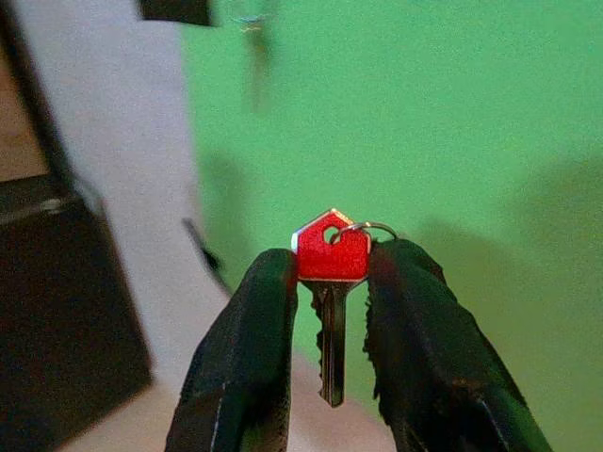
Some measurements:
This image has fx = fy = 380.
Q: Would you say the surface at (567, 273) lies more than 7.7cm from where the camera is?
A: Yes B: No
A: A
Q: Measure how far the surface at (464, 248) and the surface at (410, 108) are from each other.
A: 14cm B: 7cm
A: B
Q: If I'm looking through this camera, how far away is the surface at (146, 118)?
A: 37cm B: 65cm
A: A
Q: I'm trying to tell which is farther from the camera, the surface at (528, 194) or the surface at (464, 248).
A: the surface at (464, 248) B: the surface at (528, 194)
A: A
Q: camera to the surface at (556, 24) distance pls
A: 5cm B: 7cm C: 3cm D: 12cm
A: D
Q: Estimate, in the real 3D scene, the distance from the surface at (146, 118) to the surface at (567, 273).
A: 36cm B: 24cm
A: A
Q: What's the range from the camera to the surface at (258, 50)?
A: 22cm B: 14cm
A: A
